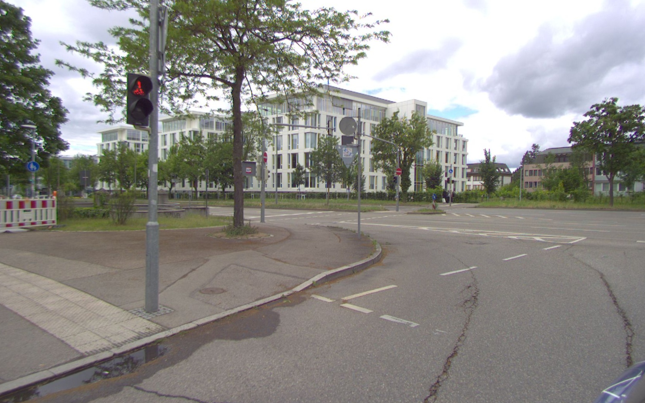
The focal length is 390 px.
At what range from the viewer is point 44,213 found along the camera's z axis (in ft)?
57.5

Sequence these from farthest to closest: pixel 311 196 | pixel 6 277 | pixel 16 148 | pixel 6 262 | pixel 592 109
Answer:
pixel 311 196 → pixel 592 109 → pixel 16 148 → pixel 6 262 → pixel 6 277

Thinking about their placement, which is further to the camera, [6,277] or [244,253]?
[244,253]

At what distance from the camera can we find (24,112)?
64.0 ft

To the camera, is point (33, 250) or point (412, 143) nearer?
point (33, 250)

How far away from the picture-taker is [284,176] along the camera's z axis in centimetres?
7380

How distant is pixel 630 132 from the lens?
104 feet

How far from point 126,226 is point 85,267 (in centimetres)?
788

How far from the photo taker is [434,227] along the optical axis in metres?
18.8

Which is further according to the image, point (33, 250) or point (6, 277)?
point (33, 250)

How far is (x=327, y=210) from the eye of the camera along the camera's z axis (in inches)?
1334

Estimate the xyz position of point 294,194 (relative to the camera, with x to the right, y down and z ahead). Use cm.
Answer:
(-494, -126, 6722)

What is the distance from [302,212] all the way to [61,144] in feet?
56.6

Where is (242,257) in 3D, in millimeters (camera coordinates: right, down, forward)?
(-1686, 1134, 8075)

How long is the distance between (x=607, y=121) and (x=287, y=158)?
5035 cm

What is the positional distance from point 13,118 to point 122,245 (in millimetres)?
14805

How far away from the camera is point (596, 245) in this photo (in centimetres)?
1250

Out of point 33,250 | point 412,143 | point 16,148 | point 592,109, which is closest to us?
point 33,250

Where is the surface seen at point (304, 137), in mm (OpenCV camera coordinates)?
(-3452, -11391, 70903)

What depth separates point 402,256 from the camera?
991cm

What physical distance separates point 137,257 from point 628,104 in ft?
132

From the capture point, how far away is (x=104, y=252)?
8.15 m

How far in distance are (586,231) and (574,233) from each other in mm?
1368
